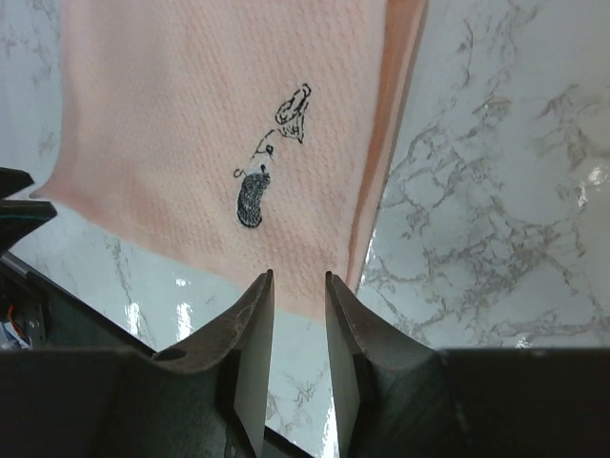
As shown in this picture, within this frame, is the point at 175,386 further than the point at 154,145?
No

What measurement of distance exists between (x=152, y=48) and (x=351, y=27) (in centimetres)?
13.7

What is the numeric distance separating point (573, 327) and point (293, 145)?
0.149 meters

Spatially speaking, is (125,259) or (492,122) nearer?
(492,122)

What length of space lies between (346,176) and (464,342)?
95mm

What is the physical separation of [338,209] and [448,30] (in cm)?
9.1

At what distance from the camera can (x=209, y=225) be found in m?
0.245

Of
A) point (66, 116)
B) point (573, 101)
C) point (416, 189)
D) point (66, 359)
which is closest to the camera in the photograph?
point (66, 359)

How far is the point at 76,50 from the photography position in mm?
278

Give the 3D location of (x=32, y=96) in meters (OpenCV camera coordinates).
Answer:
(-0.245, -0.120, 0.334)

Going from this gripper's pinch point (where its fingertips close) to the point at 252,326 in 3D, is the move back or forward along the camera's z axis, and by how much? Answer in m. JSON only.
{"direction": "back", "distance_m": 0.058}

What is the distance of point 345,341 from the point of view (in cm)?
8.2

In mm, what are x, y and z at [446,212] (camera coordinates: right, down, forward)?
(63, -8, 162)

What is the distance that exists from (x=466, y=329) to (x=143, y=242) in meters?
0.234

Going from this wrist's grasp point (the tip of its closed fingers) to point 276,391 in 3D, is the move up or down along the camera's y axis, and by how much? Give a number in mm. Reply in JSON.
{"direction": "down", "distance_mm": 88}

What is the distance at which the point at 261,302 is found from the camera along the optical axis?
0.110m

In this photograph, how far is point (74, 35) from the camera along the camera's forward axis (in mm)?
276

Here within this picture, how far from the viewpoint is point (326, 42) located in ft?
0.567

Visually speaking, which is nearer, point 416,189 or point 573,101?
point 573,101

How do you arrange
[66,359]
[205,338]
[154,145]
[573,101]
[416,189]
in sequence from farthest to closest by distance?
[154,145]
[416,189]
[573,101]
[205,338]
[66,359]

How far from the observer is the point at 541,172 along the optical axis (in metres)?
0.140

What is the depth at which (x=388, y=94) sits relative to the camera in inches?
6.44

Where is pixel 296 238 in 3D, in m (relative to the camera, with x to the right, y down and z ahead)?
(-0.004, 0.005, 0.209)

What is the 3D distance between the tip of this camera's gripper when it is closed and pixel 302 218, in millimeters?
61

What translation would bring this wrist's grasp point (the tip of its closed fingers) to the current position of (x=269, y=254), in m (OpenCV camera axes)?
(-0.018, -0.006, 0.074)

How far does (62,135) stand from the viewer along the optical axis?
29.6 centimetres

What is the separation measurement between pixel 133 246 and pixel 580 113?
295 mm
